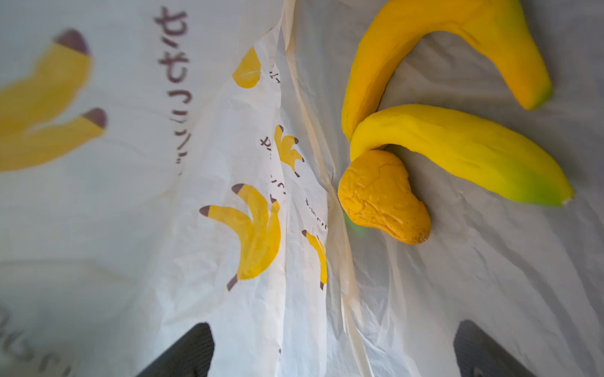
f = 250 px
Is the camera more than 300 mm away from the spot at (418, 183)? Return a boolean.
False

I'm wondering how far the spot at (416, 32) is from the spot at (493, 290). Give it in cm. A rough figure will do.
17 cm.

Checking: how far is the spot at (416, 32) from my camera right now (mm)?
160 mm.

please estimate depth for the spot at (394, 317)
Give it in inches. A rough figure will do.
10 in.

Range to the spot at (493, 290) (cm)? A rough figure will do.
16 cm.

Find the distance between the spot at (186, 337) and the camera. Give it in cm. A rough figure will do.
9 cm.

